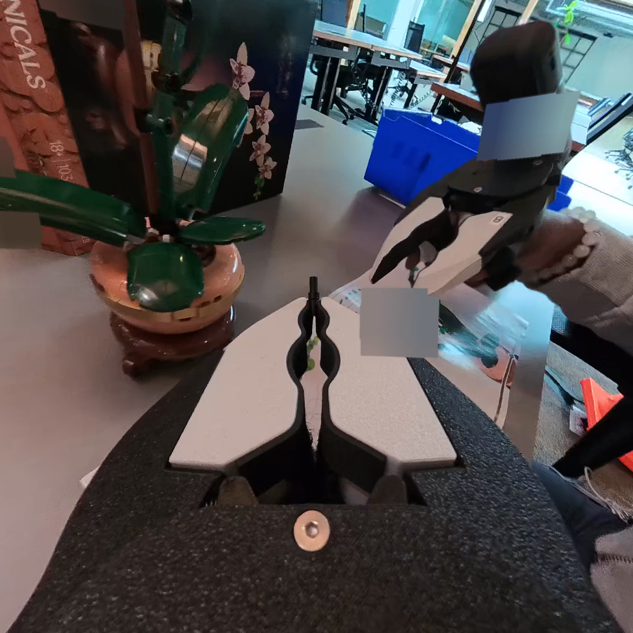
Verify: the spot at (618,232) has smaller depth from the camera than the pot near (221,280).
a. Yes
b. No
b
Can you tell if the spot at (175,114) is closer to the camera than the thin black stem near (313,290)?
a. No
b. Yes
a
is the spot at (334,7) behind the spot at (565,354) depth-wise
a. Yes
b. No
a
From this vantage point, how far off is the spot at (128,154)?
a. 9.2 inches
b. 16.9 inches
a
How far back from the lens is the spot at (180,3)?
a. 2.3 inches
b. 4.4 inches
b
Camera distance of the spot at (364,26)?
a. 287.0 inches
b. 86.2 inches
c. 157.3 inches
c
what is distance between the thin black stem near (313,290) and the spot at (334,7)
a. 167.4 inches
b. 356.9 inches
a
